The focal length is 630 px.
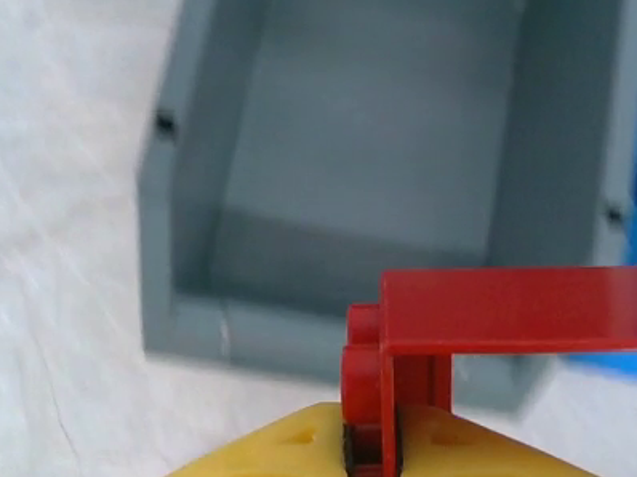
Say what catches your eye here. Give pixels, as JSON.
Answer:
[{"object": "grey bin", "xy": [188, 220]}]

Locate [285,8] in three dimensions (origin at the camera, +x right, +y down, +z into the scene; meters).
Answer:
(-0.016, -0.114, 0.308)

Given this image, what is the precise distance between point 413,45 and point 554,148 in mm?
108

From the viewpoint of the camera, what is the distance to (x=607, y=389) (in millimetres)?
302

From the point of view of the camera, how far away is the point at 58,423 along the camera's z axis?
292 mm

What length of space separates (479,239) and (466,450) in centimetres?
23.7

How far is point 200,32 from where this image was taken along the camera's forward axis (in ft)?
0.624

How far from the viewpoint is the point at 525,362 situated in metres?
0.232

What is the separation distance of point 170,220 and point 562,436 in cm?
21.7

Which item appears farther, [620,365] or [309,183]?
[309,183]

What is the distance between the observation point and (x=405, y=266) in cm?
30.0

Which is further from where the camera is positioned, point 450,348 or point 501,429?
point 501,429

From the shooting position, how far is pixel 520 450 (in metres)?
0.074

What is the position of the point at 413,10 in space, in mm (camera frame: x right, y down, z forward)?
(49, -116, 311)

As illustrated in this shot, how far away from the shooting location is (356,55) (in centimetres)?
30.8

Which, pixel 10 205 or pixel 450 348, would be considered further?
pixel 10 205

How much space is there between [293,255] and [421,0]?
0.475 feet

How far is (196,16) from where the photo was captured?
19.1cm
